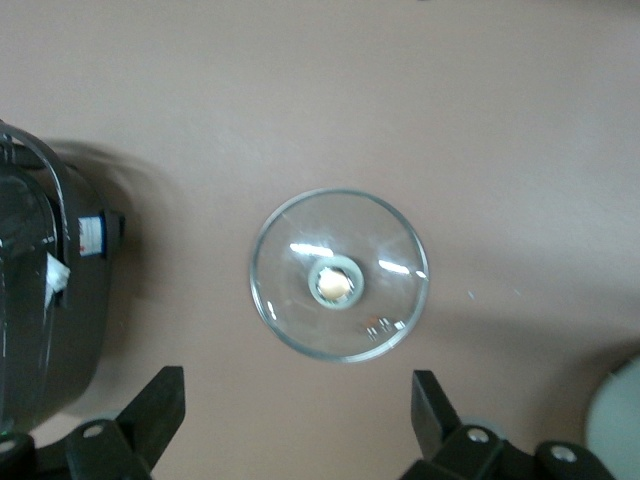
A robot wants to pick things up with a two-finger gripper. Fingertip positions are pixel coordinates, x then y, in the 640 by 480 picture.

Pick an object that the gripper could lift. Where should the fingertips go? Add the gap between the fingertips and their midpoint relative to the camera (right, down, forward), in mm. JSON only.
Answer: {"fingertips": [[304, 269], [368, 292]], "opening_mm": 89, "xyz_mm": [18, 48, 511]}

